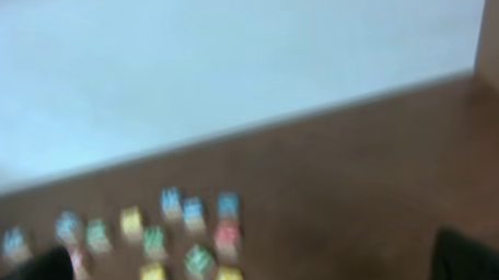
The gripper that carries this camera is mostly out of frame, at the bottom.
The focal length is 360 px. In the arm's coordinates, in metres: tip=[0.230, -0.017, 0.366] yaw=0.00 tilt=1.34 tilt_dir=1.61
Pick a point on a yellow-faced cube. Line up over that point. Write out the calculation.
Yellow-faced cube: pixel (229, 278)
Going straight down, the gripper lands: below the image
Error right in the image ~ -0.080 m
Error up in the image ~ 0.199 m
Image right, in the arm's axes = (cos(yaw), sin(yaw)) = (cos(0.00), sin(0.00)) = (1.000, 0.000)
Image up, in the arm's axes = (-sin(yaw), cos(yaw)) = (0.000, 1.000)
Move = error right * image right + error up * image up = -0.080 * (1.000, 0.000) + 0.199 * (0.000, 1.000) = (-0.080, 0.199) m
Goal = tip + move = (0.230, -0.017) + (-0.080, 0.199) = (0.150, 0.182) m
Length of the move = sqrt((-0.080)**2 + 0.199**2) = 0.214 m
Lined up before moving (within 0.02 m)? 0.214 >= 0.02, so no
